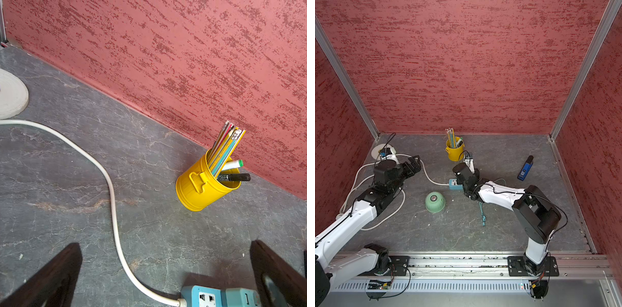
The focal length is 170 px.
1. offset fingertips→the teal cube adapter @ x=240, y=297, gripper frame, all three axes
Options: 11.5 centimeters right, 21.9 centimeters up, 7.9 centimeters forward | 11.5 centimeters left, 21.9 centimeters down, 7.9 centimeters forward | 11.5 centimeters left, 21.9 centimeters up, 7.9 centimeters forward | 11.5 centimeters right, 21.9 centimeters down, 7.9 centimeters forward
11.5 centimeters right, 21.9 centimeters down, 7.9 centimeters forward
